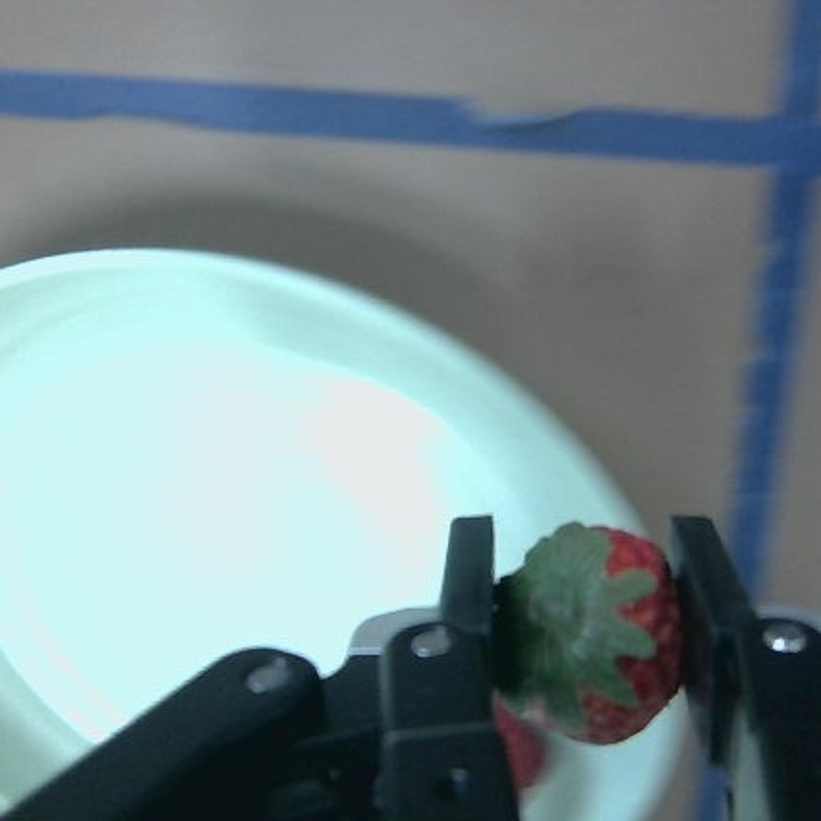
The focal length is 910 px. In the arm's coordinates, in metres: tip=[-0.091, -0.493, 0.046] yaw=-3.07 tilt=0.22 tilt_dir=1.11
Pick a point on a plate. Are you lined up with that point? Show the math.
Plate: at (167, 462)
Spot straight below the gripper: (584, 573)
Error right in the picture: about -0.102 m
Error up in the picture: about -0.008 m, ignoring height (the point only appears above the landing spot because of the viewpoint)
Picture right, in the arm's axes = (cos(yaw), sin(yaw)) = (cos(-3.07), sin(-3.07)) = (-0.997, -0.072)
Picture up, in the arm's axes = (-sin(yaw), cos(yaw)) = (0.072, -0.997)
Move = error right * picture right + error up * picture up = -0.102 * (-0.997, -0.072) + (-0.008) * (0.072, -0.997) = (0.101, 0.015) m
Target = tip + move = (-0.091, -0.493) + (0.101, 0.015) = (0.010, -0.478) m
Length of the move = sqrt(0.101^2 + 0.015^2) = 0.102 m
Lined up (within 0.02 m)? 0.102 >= 0.02, so no
